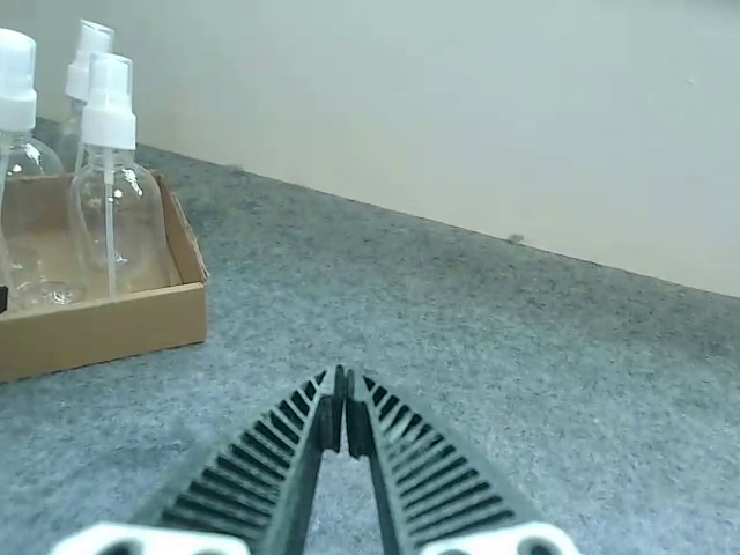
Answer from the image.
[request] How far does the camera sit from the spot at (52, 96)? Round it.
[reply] 52 cm
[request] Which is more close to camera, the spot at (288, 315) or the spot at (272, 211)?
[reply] The spot at (288, 315)
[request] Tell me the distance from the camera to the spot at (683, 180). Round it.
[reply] 40 cm
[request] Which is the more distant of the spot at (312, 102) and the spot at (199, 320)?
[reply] The spot at (312, 102)
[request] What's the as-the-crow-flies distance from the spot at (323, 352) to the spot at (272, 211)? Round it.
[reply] 18 cm
